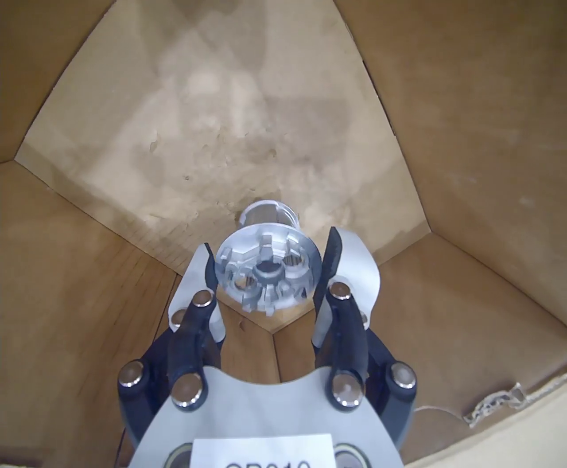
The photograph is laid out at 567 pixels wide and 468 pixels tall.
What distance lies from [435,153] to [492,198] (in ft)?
0.133

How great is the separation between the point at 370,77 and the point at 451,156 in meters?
0.074

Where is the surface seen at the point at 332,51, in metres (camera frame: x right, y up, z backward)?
(0.036, 0.116, -0.131)

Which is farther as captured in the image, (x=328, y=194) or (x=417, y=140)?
(x=328, y=194)

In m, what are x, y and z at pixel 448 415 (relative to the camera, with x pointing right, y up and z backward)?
(0.116, -0.123, -0.131)

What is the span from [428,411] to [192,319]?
0.178 meters

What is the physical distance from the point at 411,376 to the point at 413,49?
5.23 inches

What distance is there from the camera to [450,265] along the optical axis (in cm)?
18.9

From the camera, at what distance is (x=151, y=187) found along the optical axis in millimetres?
158

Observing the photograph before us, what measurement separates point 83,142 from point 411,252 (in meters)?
0.299

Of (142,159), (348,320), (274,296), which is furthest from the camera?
(142,159)

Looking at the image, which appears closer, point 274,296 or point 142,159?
point 274,296

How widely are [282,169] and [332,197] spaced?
0.051 meters

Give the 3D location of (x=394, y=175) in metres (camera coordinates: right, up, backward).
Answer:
(0.102, 0.048, -0.182)

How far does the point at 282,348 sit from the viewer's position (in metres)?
0.251

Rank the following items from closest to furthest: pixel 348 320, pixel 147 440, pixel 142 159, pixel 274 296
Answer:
pixel 147 440 < pixel 348 320 < pixel 274 296 < pixel 142 159

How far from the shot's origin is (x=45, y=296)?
107 millimetres

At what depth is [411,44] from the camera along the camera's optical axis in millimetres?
89

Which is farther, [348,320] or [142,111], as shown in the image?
[142,111]

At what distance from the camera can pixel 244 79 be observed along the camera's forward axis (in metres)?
0.133

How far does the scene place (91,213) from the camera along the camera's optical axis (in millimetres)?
160

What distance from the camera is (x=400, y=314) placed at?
0.640ft

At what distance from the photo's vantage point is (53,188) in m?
0.146
